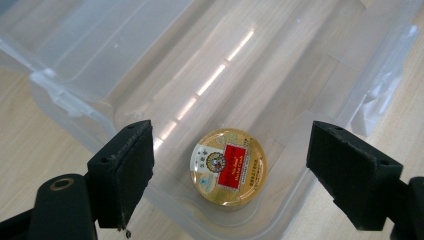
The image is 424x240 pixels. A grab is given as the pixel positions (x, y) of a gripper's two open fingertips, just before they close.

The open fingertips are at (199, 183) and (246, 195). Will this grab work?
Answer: No

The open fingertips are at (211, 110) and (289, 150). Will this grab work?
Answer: No

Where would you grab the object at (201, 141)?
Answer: [[189, 144], [268, 192]]

